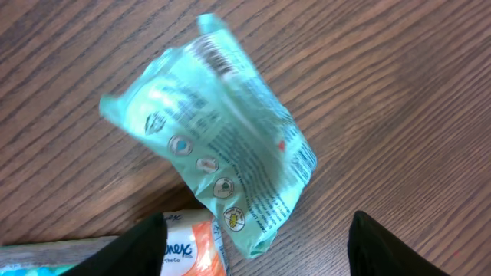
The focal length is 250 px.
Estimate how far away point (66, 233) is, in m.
0.149
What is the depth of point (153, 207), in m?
0.155
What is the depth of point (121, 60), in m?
0.145
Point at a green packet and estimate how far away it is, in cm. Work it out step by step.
Position in the image: (200, 110)
Opposite edges: (154, 60), (296, 201)
Apparent span = √((296 - 154)² + (201 - 60)²) = 200 px
Physical span ≈ 11.1 cm
Distance from the camera = focal length · physical span / apparent span = 250 · 11.1 / 200 = 13.9 cm
